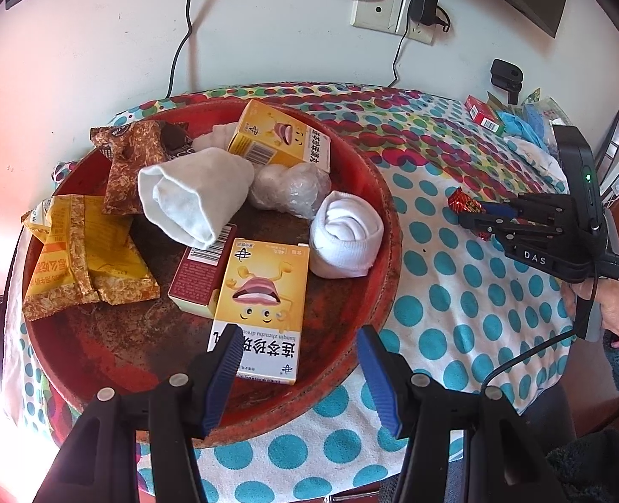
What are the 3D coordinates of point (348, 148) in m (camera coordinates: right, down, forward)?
(0.036, -0.096, 0.227)

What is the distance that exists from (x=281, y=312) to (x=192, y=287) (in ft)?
0.187

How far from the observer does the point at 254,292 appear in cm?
14.9

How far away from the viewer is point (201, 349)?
154 mm

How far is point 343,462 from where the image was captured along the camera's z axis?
4.92 inches

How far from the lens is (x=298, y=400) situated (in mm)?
112

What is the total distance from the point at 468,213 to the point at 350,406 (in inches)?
8.20

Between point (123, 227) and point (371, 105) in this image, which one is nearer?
point (123, 227)

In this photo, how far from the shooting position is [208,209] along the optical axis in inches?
5.46

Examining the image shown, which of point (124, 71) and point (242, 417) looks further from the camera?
point (124, 71)

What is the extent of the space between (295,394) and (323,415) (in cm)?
4.4

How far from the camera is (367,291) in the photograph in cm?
17.6

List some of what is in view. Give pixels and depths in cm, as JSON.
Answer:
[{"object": "round red tray", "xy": [388, 238], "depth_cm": 17.5}]

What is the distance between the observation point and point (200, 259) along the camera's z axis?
0.157 metres

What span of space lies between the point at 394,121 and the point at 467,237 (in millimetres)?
213

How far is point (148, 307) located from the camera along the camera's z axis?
0.535 feet

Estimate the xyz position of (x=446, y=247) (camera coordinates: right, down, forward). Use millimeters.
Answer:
(130, -5, 224)
